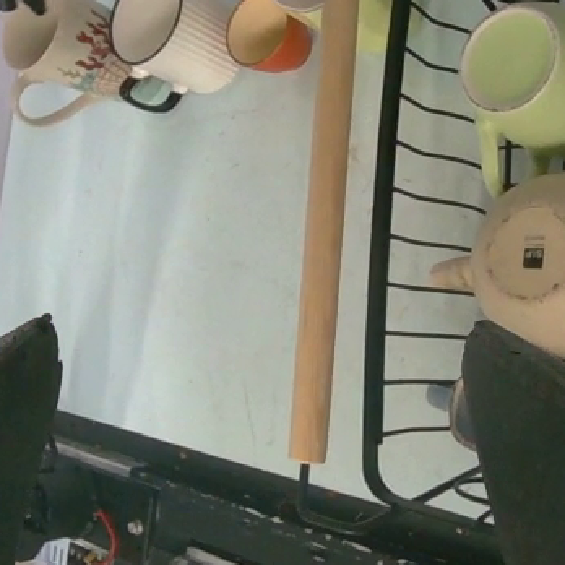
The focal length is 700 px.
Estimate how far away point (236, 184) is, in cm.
63.8
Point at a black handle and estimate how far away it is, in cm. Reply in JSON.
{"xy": [130, 83], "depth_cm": 61.5}
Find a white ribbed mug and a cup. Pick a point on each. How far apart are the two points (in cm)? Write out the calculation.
White ribbed mug: at (168, 26), depth ≈ 60.5 cm
Cup: at (268, 38), depth ≈ 61.0 cm
Offset in the image plane ≈ 8.8 cm
Depth offset = 61.0 - 60.5 = 0.5 cm
Total distance = √(offset in the image plane² + depth offset²) = √(8.8² + 0.5²) = 8.8 cm
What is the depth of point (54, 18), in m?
0.63
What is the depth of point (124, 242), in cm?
72.1
